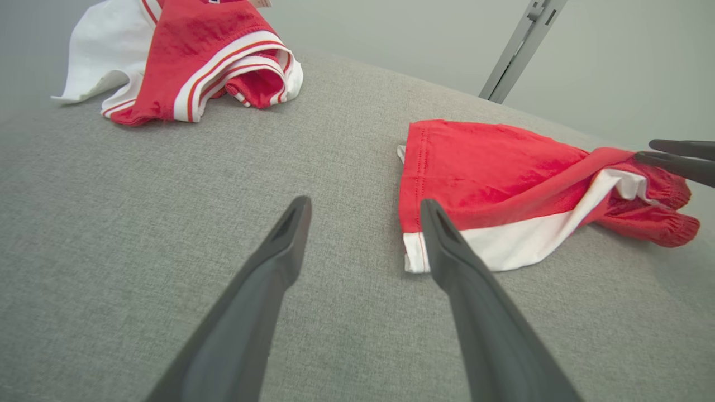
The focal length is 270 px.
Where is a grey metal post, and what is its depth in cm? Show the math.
Position in the image: (522, 50)
Opposite edges: (509, 40), (533, 55)
Size in pixels = √((533 − 509)² + (55 − 40)²) = 28 px
Physical size ≈ 7.6 cm
Depth = focal length × physical size / size in pixels = 270 × 7.6 / 28 = 73.3 cm
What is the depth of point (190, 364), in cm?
5.3
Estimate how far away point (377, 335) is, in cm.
16.0
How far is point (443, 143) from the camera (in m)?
0.234
